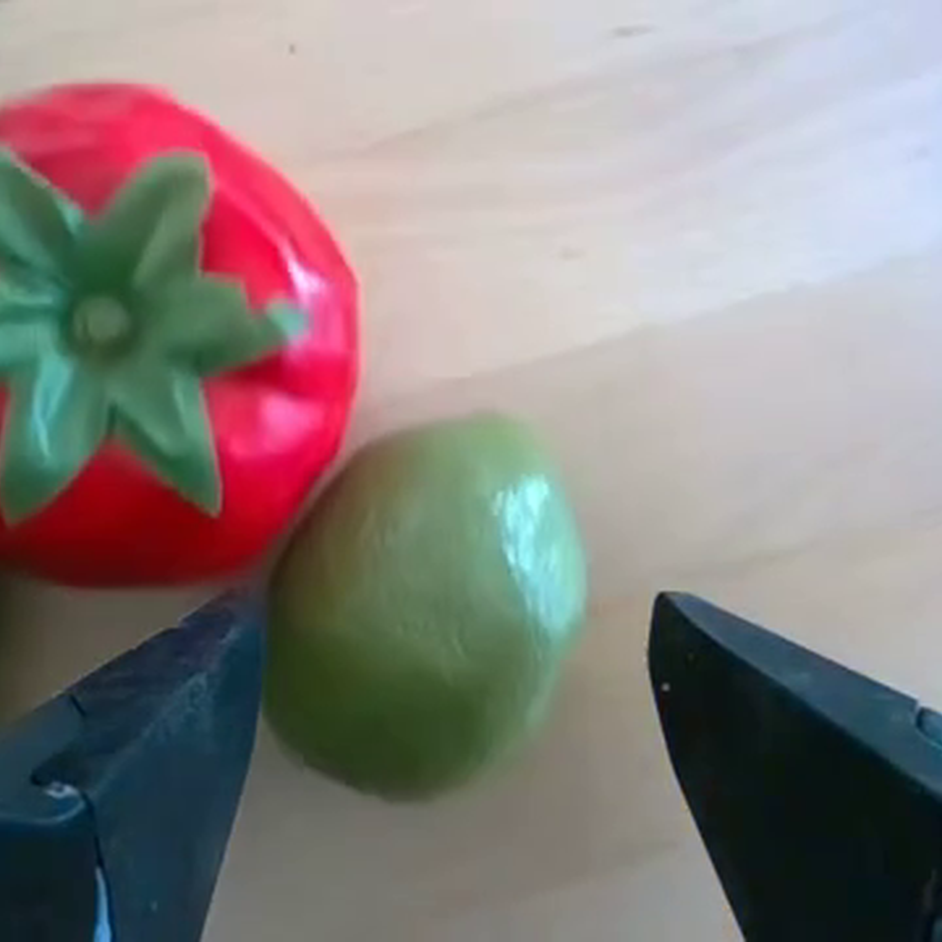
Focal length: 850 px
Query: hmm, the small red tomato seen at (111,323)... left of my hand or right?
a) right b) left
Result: b
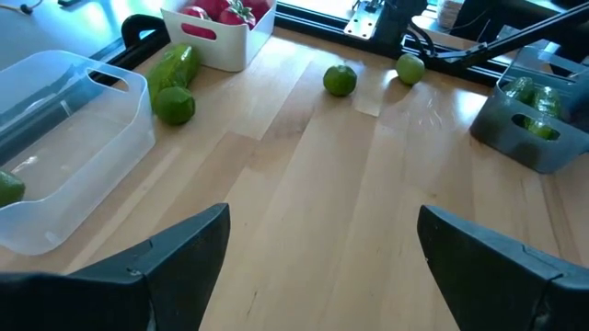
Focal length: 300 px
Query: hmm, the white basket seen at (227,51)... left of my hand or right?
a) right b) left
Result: b
